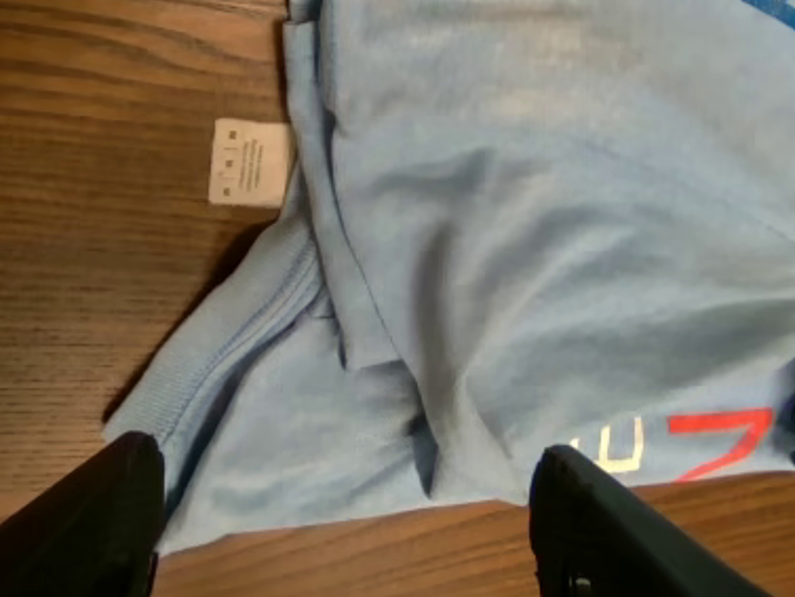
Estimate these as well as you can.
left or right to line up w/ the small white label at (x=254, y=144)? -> Left, I think.
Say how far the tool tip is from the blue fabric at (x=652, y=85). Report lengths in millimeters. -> The blue fabric at (x=652, y=85) is 185 mm away.
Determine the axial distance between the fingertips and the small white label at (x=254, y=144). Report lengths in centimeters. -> 12.2 cm more.
